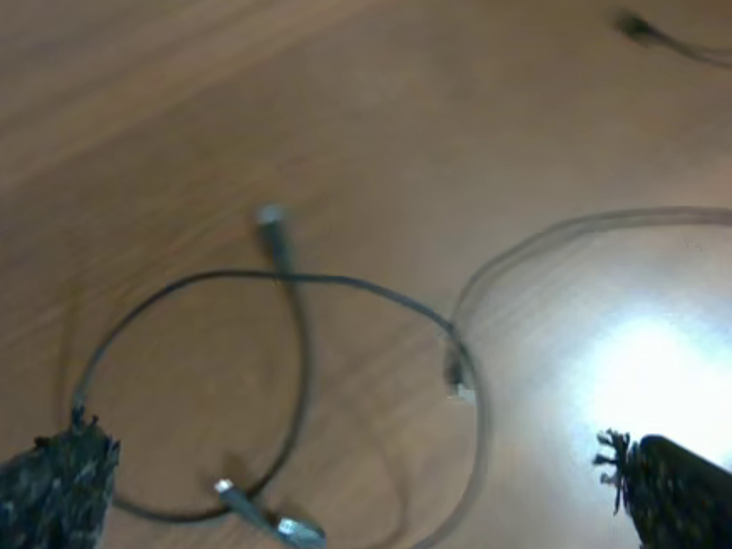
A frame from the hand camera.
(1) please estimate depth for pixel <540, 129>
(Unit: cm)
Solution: 45.6
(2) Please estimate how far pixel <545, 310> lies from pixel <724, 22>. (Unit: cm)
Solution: 36.7
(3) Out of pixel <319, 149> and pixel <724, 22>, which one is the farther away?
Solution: pixel <724, 22>
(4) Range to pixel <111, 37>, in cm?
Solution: 38.7
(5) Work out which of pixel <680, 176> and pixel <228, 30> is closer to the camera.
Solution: pixel <228, 30>
